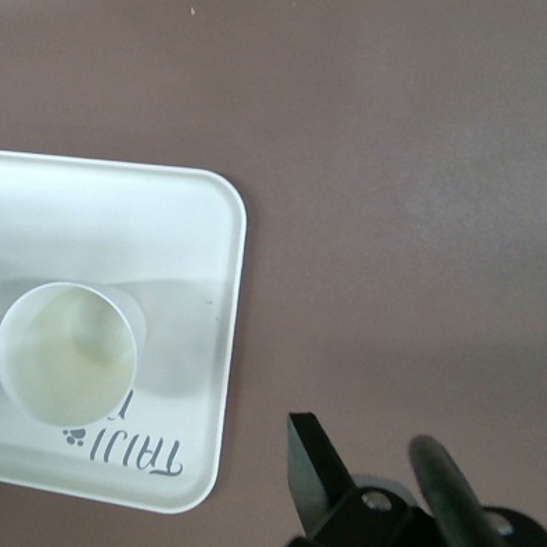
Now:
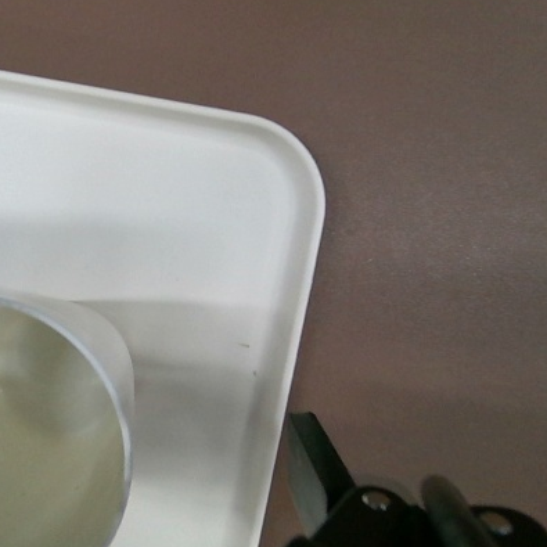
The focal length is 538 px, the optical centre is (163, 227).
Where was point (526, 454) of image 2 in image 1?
[382, 354]
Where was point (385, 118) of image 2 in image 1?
[283, 160]
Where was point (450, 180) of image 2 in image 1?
[325, 194]
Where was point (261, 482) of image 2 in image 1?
[224, 381]
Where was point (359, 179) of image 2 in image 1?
[270, 198]
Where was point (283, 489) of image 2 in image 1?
[239, 385]
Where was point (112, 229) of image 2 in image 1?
[127, 240]
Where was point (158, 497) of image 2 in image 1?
[167, 394]
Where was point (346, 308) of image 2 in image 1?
[268, 276]
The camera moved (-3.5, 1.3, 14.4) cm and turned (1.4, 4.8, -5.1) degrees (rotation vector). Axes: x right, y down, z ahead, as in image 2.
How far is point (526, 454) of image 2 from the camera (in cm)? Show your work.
Same point in image 1: (382, 354)
Lens distortion: small
Without the rotation = (382, 354) rotated by (-1.4, -4.8, 5.1) degrees = (320, 381)
Shift in x = 320 - 526 = -206 px
Pixels from centre = 320 - 163 = 157 px
Depth = (focal length * move right - pixels from centre * move ahead) / shift = (538 * (-3.5) - 157 * 14.4) / (-206) = (-1883 - 2260.8) / (-206) = -4143.8 / (-206) = 20.1 cm
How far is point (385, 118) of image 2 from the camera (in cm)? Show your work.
Same point in image 1: (283, 160)
Lens distortion: small
Without the rotation = (283, 160) rotated by (-1.4, -4.8, 5.1) degrees = (241, 183)
Shift in x = 241 - 385 = -144 px
Pixels from centre = 241 - 163 = 78 px
Depth = (focal length * move right - pixels from centre * move ahead) / shift = (538 * (-3.5) - 78 * 14.4) / (-144) = (-1883 - 1123.2) / (-144) = -3006.2 / (-144) = 20.9 cm
